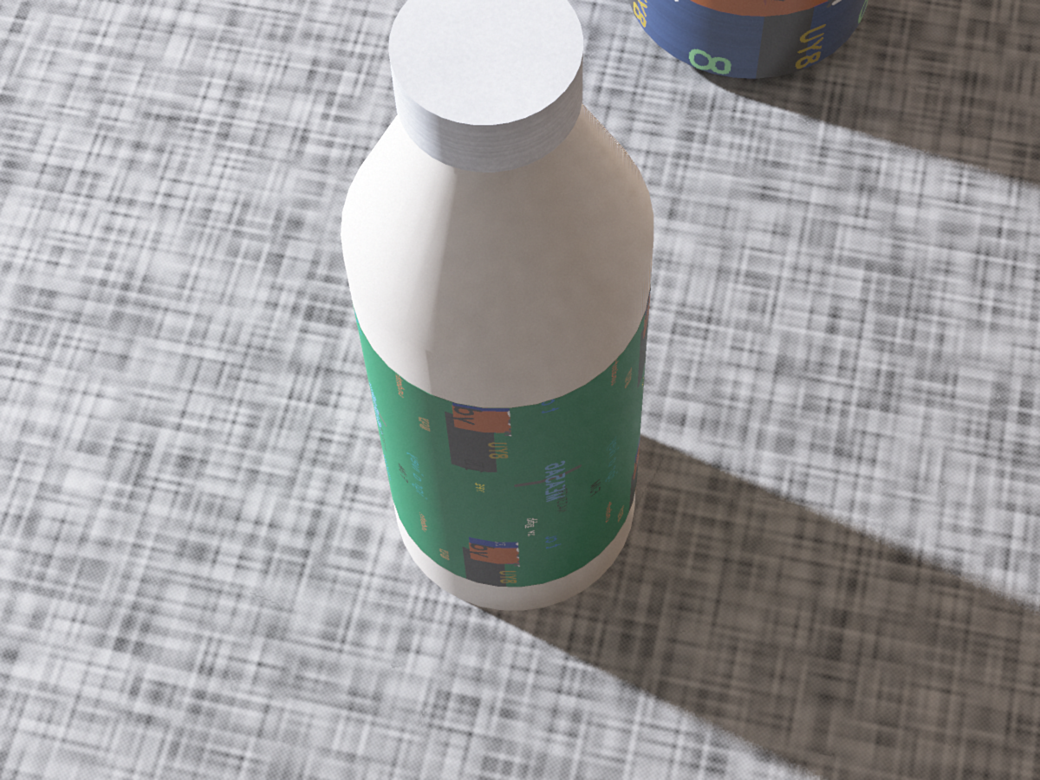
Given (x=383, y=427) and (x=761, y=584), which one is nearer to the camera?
(x=383, y=427)

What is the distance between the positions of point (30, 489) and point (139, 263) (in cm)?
6.5

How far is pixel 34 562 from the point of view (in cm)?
45.3

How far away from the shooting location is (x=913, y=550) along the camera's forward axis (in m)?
0.449

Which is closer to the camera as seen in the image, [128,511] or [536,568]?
[536,568]

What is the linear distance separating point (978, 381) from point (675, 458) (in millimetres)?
75

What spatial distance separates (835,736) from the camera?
16.93 inches

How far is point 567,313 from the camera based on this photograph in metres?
0.333

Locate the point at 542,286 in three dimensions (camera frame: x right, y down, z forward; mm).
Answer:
(4, -17, 328)

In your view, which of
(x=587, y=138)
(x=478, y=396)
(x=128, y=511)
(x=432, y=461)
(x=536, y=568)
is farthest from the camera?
(x=128, y=511)

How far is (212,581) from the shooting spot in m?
0.450

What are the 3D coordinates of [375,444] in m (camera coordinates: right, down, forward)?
(-0.034, 0.013, 0.464)

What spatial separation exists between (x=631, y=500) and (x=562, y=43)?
156 mm

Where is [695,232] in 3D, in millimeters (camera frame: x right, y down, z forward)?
(44, -39, 489)

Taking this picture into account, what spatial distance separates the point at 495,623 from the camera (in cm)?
44.4

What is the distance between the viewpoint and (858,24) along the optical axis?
0.508m

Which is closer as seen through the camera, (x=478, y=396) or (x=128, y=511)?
(x=478, y=396)

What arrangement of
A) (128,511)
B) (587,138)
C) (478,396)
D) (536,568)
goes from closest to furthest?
1. (587,138)
2. (478,396)
3. (536,568)
4. (128,511)

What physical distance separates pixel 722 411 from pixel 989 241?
8.2 centimetres

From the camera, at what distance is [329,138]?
50.4cm

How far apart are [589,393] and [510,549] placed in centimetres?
6.4

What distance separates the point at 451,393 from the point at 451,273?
0.031 metres

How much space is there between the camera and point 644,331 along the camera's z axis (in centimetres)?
36.7
